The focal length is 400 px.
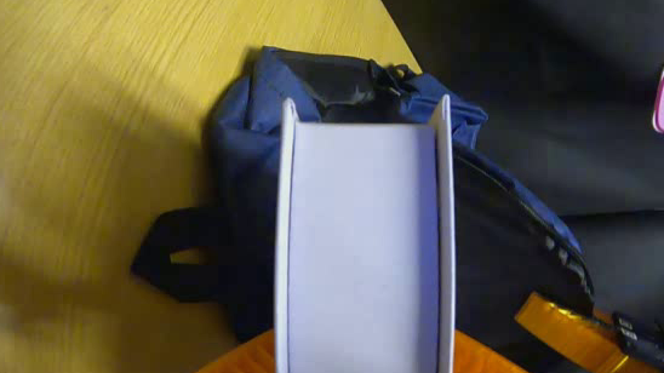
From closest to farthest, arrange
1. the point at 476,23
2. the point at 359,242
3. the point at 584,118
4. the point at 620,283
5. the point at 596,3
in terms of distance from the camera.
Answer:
the point at 359,242 < the point at 596,3 < the point at 476,23 < the point at 584,118 < the point at 620,283

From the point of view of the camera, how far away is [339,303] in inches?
3.34

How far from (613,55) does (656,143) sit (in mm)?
274

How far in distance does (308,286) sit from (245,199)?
0.14 meters

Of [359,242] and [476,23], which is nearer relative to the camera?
[359,242]

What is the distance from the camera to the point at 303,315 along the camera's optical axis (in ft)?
0.28

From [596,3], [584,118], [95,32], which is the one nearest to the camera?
[95,32]

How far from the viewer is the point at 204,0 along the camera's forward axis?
214 millimetres

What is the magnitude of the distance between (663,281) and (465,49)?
30.29 inches

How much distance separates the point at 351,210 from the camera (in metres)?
0.09

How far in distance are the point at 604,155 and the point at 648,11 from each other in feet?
1.27

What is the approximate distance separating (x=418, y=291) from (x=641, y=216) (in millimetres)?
906

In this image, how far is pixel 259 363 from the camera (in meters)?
0.10

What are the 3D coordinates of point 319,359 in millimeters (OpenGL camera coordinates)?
(-4, -46, -82)

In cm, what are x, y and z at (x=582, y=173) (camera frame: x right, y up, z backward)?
(51.1, 2.3, -66.8)

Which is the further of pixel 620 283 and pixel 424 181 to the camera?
pixel 620 283

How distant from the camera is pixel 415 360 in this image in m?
0.08

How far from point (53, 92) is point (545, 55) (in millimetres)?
514

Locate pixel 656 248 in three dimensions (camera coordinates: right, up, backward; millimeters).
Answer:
(735, -181, -641)

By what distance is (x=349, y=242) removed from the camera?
87 mm

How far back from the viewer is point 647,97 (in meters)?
0.41

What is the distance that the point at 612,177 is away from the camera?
0.64 meters

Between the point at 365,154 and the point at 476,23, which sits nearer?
the point at 365,154
